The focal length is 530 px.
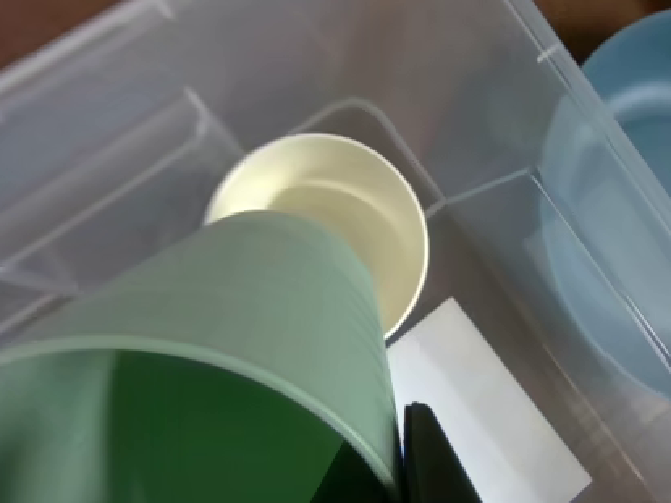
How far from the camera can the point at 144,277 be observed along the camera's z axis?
9.0 centimetres

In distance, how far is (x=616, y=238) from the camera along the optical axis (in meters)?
0.166

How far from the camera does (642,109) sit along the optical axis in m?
0.280

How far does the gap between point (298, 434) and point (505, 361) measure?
170 millimetres

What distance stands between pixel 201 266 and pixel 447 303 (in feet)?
0.638

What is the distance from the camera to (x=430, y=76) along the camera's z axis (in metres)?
0.210

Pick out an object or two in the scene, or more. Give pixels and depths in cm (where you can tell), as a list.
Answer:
- green cup (157, 392): 12.8 cm
- cream cup (327, 222)

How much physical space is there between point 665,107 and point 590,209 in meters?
0.168

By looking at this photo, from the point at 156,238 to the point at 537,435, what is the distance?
21.7cm

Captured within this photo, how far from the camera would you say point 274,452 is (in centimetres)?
12.9

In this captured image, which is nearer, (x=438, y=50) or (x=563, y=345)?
(x=438, y=50)

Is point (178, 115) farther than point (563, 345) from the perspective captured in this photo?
No

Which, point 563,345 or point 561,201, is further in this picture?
point 563,345

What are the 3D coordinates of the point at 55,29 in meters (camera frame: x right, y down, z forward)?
(-0.140, -0.112, 0.282)

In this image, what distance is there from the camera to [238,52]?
176mm

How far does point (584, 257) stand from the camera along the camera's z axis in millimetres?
189

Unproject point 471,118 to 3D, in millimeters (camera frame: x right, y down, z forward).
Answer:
(54, -52, 202)

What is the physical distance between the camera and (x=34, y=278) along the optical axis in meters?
0.225
